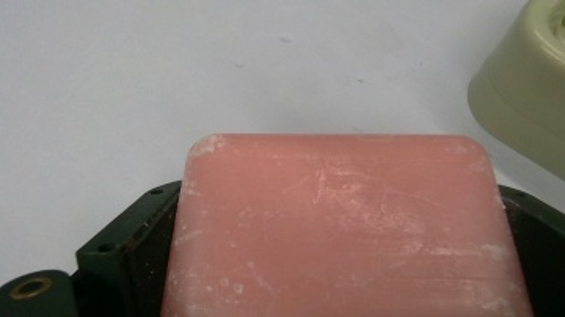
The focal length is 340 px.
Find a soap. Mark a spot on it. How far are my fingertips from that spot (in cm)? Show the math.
Where the fingertips would meet: at (330, 207), depth ≈ 11.2 cm
Soap: at (344, 261), depth ≈ 6.7 cm
Ahead = object depth - fingertip depth = 6.7 - 11.2 = -4.5 cm
Right of the fingertips ≈ -0.1 cm
Down from the fingertips ≈ 0.8 cm
Straight-line distance = sqrt(ahead^2 + right^2 + down^2) = sqrt((-4.5)^2 + (-0.1)^2 + 0.8^2) = 4.6 cm
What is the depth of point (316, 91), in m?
0.129
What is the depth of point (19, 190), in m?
0.111
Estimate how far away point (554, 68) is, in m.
0.091
